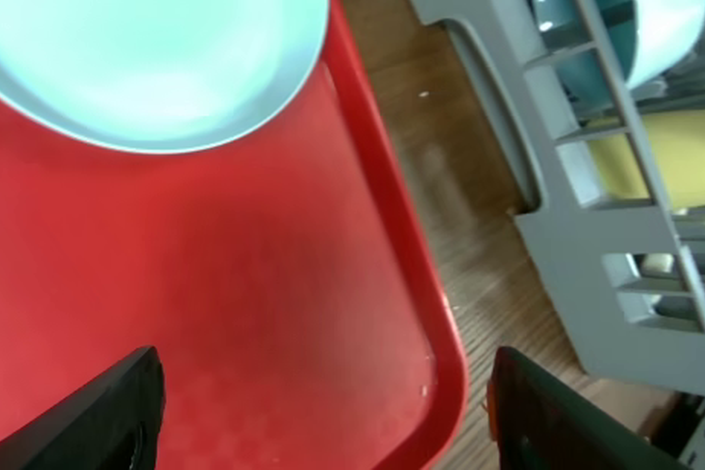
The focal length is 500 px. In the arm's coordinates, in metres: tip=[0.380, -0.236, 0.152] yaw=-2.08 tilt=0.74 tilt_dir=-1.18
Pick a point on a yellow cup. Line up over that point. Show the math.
Yellow cup: at (702, 141)
Where the gripper would land: (162, 297)
Offset right in the image ≈ 0.283 m
Offset up in the image ≈ 0.088 m
Image right, in the arm's axes = (cos(yaw), sin(yaw)) = (cos(-2.08), sin(-2.08)) = (-0.487, -0.873)
Image up, in the arm's axes = (-sin(yaw), cos(yaw)) = (0.873, -0.487)
Move = offset right * image right + offset up * image up = 0.283 * (-0.487, -0.873) + 0.088 * (0.873, -0.487) = (-0.061, -0.290) m
New position = tip + move = (0.380, -0.236) + (-0.061, -0.290) = (0.319, -0.526) m
Distance to move = sqrt((-0.061)^2 + (-0.290)^2) = 0.296 m
Already lined up (within 0.02 m)? 0.296 >= 0.02, so no
